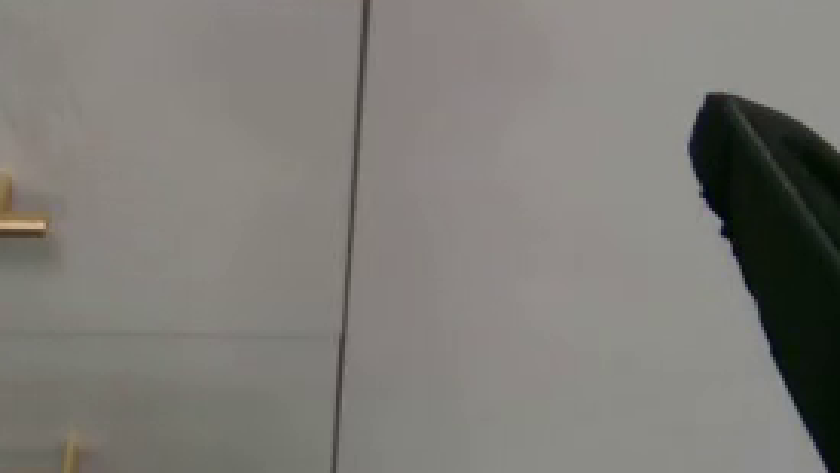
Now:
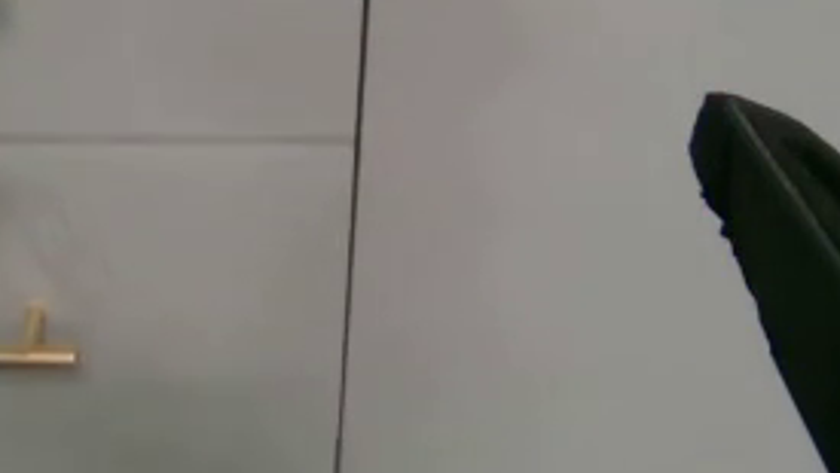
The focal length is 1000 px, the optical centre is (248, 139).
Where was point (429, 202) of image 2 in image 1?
[446, 43]
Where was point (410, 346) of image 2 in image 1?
[422, 229]
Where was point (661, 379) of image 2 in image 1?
[698, 273]
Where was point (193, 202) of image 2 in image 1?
[179, 41]
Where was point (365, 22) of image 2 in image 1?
out of view
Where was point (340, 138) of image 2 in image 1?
out of view
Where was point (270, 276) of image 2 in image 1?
[266, 137]
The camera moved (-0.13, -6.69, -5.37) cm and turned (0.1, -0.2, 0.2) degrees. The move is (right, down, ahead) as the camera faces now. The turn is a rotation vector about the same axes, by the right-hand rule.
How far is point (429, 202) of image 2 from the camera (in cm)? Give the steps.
Match in image 1: (446, 43)
Lens distortion: small
Corrected for the turn = (446, 43) rotated by (-0.1, 0.2, -0.2) degrees = (449, 44)
Parallax in y = 44 − 202 = -158 px
Pixels from centre = 44 − 139 = -95 px
Depth = (focal length × move down − pixels from centre × move ahead) / parallax = (1000 × (-6.69) − (-95) × (-5.37)) / (-158) = (-6690 − 510.15) / (-158) = -7200.15 / (-158) = 45.6 cm
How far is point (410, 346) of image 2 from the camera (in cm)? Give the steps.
Match in image 1: (422, 229)
Lens distortion: small
Corrected for the turn = (422, 229) rotated by (-0.1, 0.2, -0.2) degrees = (426, 230)
Parallax in y = 230 − 346 = -116 px
Pixels from centre = 230 − 139 = 91 px
Depth = (focal length × move down − pixels from centre × move ahead) / parallax = (1000 × (-6.69) − 91 × (-5.37)) / (-116) = (-6690 − (-488.67)) / (-116) = -6201.33 / (-116) = 53.5 cm
